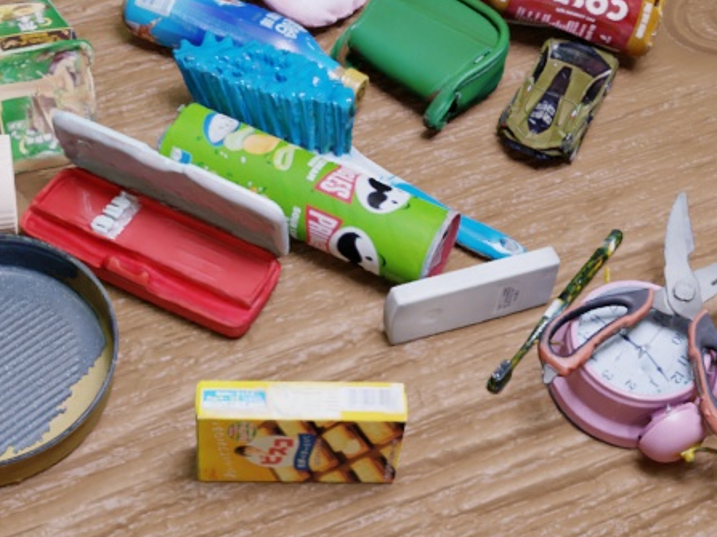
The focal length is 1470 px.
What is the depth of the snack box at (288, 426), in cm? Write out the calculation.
Opposite edges: (196, 431), (405, 433)
Physical span parallel to the image plane ≈ 14.2 cm
Span in the image = √((405 - 196)² + (433 - 431)²) = 209 px
Depth = focal length × physical span / span in the image = 1470 × 14.2 / 209 = 99.9 cm
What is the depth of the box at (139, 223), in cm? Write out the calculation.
Opposite edges: (49, 181), (276, 283)
Physical span parallel to the image plane ≈ 18.6 cm
Span in the image = √((276 - 49)² + (283 - 181)²) = 249 px
Depth = focal length × physical span / span in the image = 1470 × 18.6 / 249 = 109.8 cm
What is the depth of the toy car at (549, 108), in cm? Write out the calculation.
Opposite edges: (584, 43), (525, 158)
Physical span parallel to the image plane ≈ 11.0 cm
Span in the image = √((584 - 525)² + (158 - 43)²) = 129 px
Depth = focal length × physical span / span in the image = 1470 × 11.0 / 129 = 125.3 cm
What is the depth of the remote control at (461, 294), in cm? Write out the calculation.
Opposite edges: (383, 319), (558, 271)
Physical span parallel to the image plane ≈ 13.5 cm
Span in the image = √((558 - 383)² + (319 - 271)²) = 181 px
Depth = focal length × physical span / span in the image = 1470 × 13.5 / 181 = 109.6 cm
